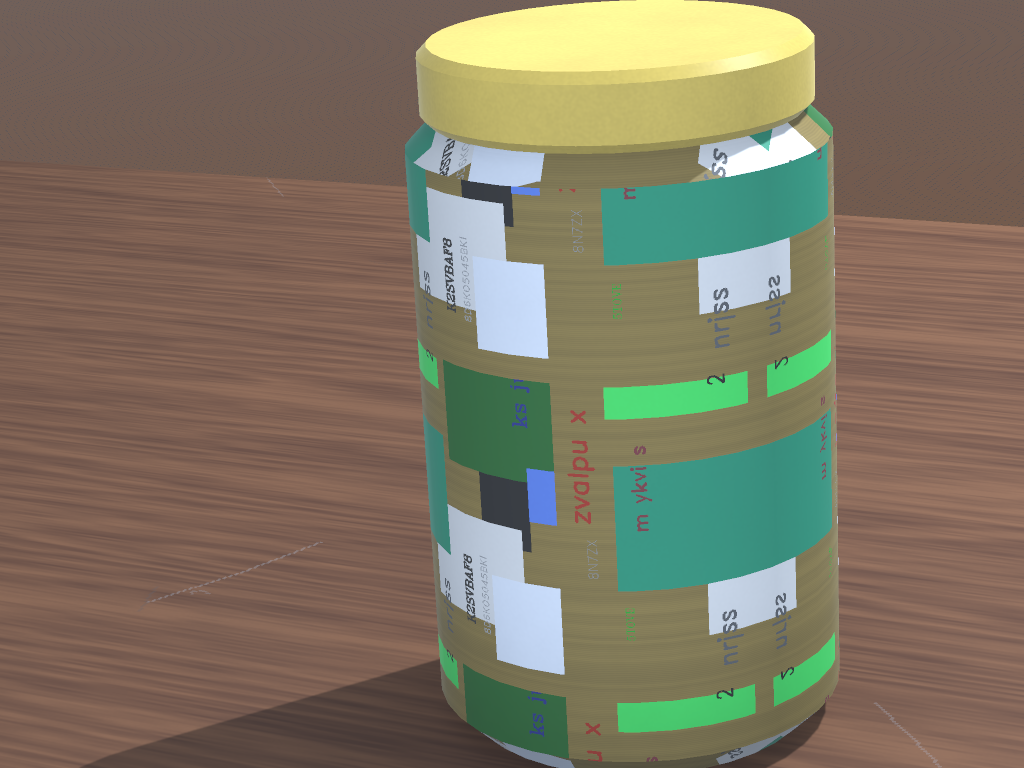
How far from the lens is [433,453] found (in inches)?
18.72

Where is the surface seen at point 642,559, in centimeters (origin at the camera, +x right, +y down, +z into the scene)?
(2.4, 3.3, 45.3)

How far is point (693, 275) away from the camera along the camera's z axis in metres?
0.437

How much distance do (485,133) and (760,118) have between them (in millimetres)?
50

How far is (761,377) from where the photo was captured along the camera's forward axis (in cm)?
44.9

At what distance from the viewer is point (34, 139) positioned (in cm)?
405.9

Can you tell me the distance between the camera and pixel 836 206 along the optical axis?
3.364 meters

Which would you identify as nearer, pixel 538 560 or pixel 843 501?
pixel 538 560

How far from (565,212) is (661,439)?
1.81 inches

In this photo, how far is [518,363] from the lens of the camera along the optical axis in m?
0.446

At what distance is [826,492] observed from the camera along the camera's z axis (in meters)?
0.473

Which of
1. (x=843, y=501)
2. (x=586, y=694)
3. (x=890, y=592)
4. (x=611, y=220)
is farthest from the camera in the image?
(x=843, y=501)

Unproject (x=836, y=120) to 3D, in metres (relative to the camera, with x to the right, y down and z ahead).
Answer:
(0.516, -0.419, 3.870)

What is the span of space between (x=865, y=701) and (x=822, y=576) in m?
0.037

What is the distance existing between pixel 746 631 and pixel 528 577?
0.043 metres

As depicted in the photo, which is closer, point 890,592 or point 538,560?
point 538,560

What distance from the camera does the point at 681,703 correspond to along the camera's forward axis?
0.462 m
